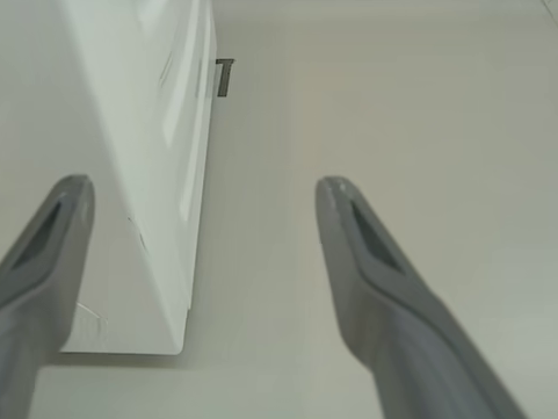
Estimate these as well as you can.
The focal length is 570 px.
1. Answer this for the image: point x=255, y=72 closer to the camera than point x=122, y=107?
No
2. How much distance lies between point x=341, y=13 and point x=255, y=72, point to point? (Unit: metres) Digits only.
0.18
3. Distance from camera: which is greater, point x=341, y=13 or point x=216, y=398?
point x=341, y=13
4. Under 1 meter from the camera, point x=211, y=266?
Yes
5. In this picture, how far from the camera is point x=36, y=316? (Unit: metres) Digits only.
0.08
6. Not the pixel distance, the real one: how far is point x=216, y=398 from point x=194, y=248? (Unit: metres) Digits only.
0.12
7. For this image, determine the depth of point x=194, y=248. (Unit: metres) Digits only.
0.49
